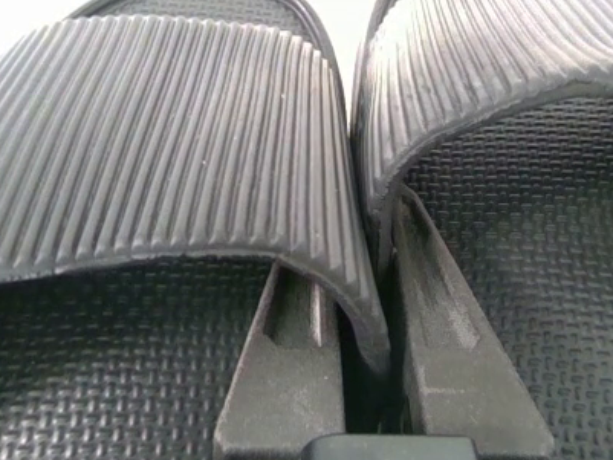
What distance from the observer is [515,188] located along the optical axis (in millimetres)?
124

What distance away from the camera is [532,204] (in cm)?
12.2

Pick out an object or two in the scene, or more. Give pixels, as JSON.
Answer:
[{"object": "black slippers", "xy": [171, 130]}]

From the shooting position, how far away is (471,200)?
12.2 centimetres

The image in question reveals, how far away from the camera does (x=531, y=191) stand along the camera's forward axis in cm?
12.4

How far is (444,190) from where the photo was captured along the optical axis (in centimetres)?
12.1
